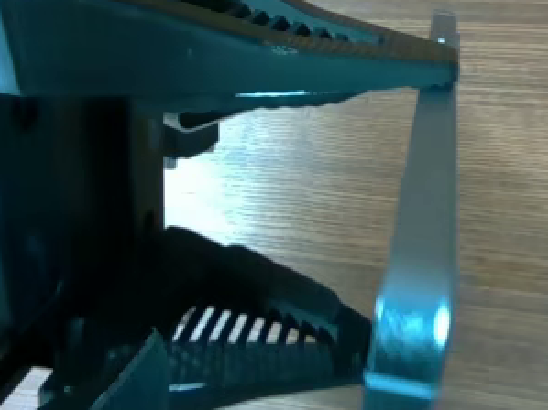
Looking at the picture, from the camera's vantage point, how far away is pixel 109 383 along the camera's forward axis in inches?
3.25

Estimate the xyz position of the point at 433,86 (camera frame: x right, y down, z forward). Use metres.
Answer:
(0.030, -0.022, 0.109)

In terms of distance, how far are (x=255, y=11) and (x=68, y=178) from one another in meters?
0.053

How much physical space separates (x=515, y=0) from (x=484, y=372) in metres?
0.218

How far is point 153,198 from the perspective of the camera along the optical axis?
173mm

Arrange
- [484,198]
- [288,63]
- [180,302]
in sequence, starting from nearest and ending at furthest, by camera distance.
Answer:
[288,63]
[180,302]
[484,198]

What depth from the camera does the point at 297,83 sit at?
101 mm

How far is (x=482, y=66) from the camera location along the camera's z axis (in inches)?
13.24

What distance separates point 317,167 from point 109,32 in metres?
0.269

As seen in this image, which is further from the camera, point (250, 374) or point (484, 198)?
point (484, 198)

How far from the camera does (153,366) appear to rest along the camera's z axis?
0.313 ft

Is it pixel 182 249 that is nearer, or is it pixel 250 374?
pixel 250 374

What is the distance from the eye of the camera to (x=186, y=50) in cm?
9.7

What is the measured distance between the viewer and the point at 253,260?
0.177m

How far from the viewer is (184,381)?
0.141 m

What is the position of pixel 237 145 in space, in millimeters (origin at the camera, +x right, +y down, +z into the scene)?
(-22, -37, 377)

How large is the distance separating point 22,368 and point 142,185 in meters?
0.050

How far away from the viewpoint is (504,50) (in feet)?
1.095

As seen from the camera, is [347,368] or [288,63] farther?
[347,368]

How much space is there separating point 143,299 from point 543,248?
231 millimetres

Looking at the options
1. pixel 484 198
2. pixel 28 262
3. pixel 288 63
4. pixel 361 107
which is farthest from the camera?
pixel 361 107

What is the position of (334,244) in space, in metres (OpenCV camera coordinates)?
(0.036, 0.023, 0.347)

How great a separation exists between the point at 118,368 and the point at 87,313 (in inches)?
2.97
